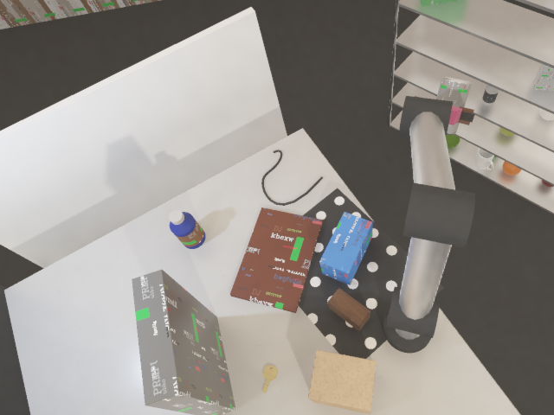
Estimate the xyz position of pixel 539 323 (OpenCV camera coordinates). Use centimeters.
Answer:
(101.3, 44.9, 167.5)

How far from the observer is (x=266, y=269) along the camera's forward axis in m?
0.995

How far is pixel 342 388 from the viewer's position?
2.529 ft

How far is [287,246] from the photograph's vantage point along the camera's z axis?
39.82 inches

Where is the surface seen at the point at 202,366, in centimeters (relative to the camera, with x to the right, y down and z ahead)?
(-12.5, 26.9, 76.1)

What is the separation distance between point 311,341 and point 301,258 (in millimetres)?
182

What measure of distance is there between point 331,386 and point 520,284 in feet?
4.342

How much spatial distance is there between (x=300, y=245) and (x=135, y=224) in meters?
0.426

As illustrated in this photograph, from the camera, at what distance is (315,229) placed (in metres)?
1.019

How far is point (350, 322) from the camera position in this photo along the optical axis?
2.930ft

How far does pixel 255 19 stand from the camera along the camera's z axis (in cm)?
107.9

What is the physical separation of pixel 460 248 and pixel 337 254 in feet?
3.822

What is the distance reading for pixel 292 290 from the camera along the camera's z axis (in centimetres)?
96.1

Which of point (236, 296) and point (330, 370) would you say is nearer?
point (330, 370)

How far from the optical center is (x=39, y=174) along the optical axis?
112.8 cm

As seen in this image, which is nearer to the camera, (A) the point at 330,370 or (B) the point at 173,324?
(B) the point at 173,324

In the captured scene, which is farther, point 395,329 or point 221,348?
point 221,348
